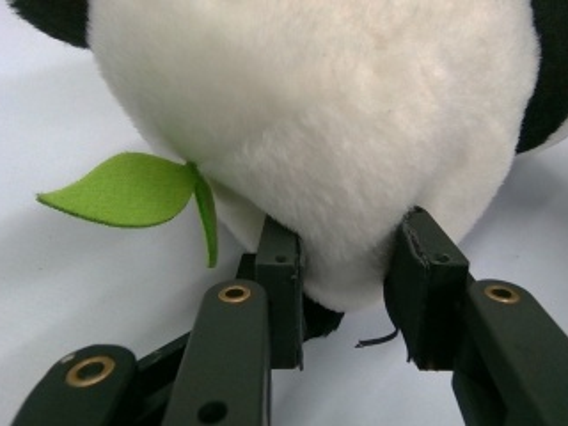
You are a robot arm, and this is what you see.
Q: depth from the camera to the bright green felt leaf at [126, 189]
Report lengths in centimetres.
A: ~8.5 cm
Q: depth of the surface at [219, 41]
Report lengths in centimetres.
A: ~8.7 cm
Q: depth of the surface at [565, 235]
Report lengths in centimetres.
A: ~19.5 cm
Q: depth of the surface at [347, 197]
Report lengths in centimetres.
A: ~8.3 cm
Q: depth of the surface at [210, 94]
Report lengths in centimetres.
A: ~9.4 cm
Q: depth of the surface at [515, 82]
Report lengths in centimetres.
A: ~11.2 cm
